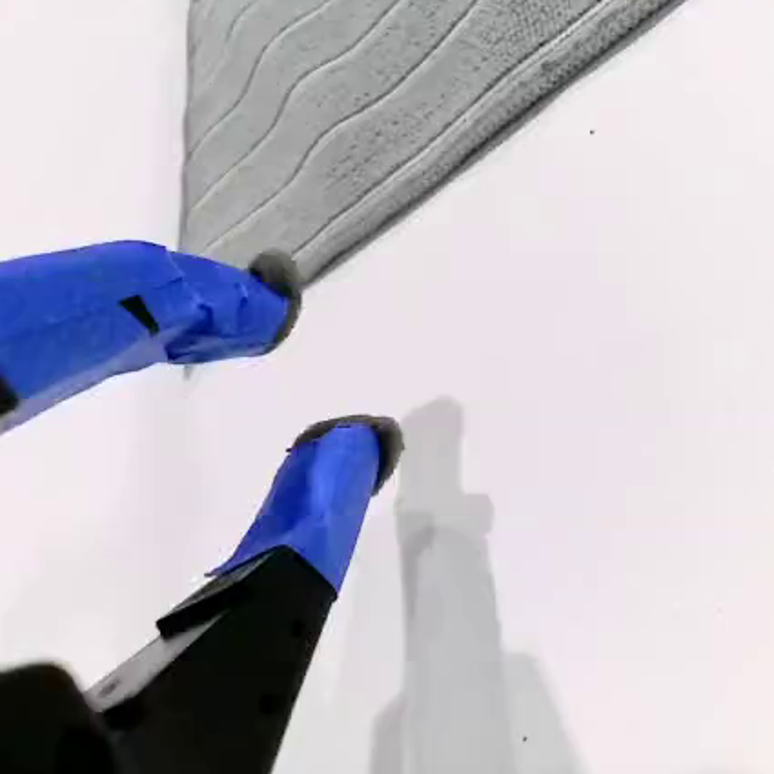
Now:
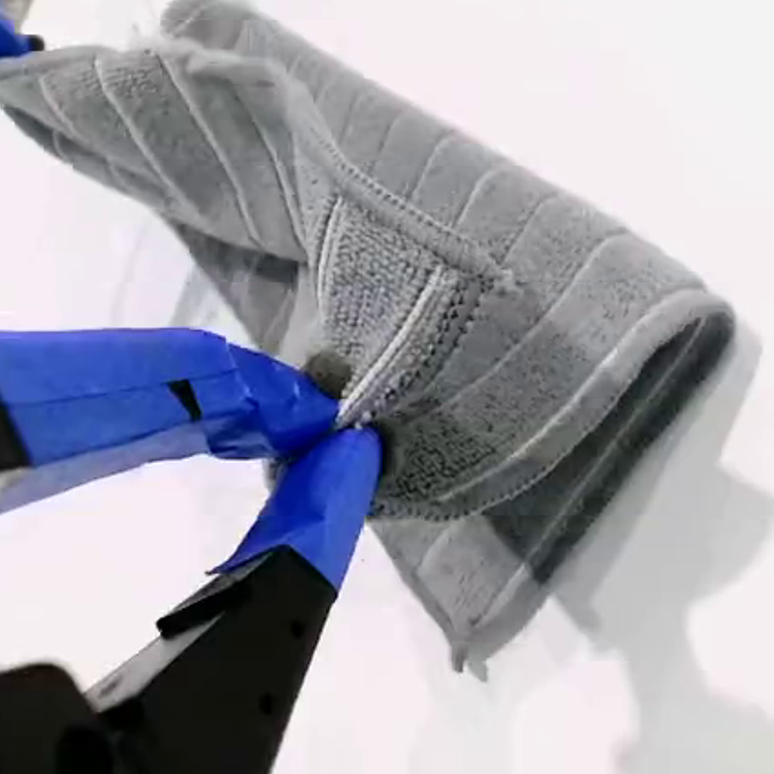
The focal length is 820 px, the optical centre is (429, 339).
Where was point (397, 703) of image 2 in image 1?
[262, 460]
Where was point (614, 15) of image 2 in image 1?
out of view
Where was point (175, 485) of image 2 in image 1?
[122, 211]
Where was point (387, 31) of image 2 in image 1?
out of view
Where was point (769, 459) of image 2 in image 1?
[747, 204]
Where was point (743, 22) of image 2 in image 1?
out of view
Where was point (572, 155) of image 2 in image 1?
out of view
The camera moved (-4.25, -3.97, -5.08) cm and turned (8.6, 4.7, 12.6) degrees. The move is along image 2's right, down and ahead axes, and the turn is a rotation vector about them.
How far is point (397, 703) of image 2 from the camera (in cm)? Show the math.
Match in image 1: (262, 460)
Lens distortion: small
Corrected for the turn = (262, 460) rotated by (-8.6, -4.7, -12.6) degrees = (230, 636)
Parallax in x = 230 − 397 = -167 px
Pixels from centre = 230 − 429 = -199 px
Depth = (focal length × move right − pixels from centre × move ahead) / parallax = (820 × (-4.25) − (-199) × (-5.08)) / (-167) = (-3485 − 1010.92) / (-167) = -4495.92 / (-167) = 26.9 cm
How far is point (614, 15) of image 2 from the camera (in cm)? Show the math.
Match in image 1: out of view, so can't triangulate
Estimated depth ≈ 25.7 cm
